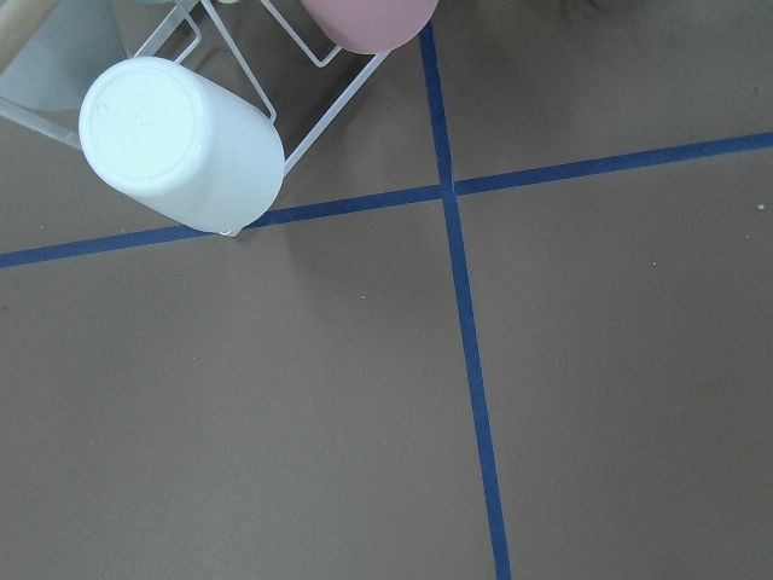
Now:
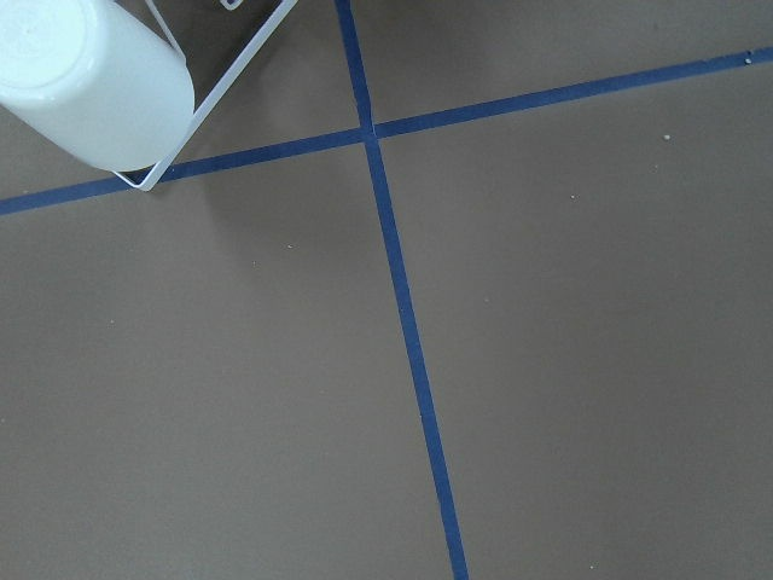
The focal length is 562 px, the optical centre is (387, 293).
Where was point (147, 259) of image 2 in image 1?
[229, 301]
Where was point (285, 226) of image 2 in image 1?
[360, 277]
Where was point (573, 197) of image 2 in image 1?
[654, 264]
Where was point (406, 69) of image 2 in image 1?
[489, 127]
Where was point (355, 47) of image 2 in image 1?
[439, 104]
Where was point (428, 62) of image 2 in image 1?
[512, 120]
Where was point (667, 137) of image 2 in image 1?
[761, 206]
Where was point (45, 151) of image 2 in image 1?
hidden
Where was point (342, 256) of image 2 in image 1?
[414, 310]
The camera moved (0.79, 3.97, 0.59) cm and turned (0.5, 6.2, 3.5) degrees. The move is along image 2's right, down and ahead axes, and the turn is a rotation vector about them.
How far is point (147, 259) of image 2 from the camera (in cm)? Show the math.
In image 1: (229, 301)
Lens distortion: small
With the camera's turn undone = (229, 301) rotated by (-0.5, -6.2, -3.5) degrees = (162, 318)
Disparity in y = 318 − 259 = 59 px
Pixels from centre = 318 − 293 = 25 px
Depth = (focal length × move down − pixels from centre × move ahead) ÷ disparity = (562 × 3.97 − 25 × 0.59) ÷ 59 = (2231.14 − 14.75) ÷ 59 = 2216.39 ÷ 59 = 37.6 cm
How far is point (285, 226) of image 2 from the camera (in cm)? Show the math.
In image 1: (360, 277)
Lens distortion: small
With the camera's turn undone = (360, 277) rotated by (-0.5, -6.2, -3.5) degrees = (298, 285)
Disparity in y = 285 − 226 = 59 px
Pixels from centre = 285 − 293 = -8 px
Depth = (focal length × move down − pixels from centre × move ahead) ÷ disparity = (562 × 3.97 − (-8) × 0.59) ÷ 59 = (2231.14 − (-4.72)) ÷ 59 = 2235.86 ÷ 59 = 37.9 cm
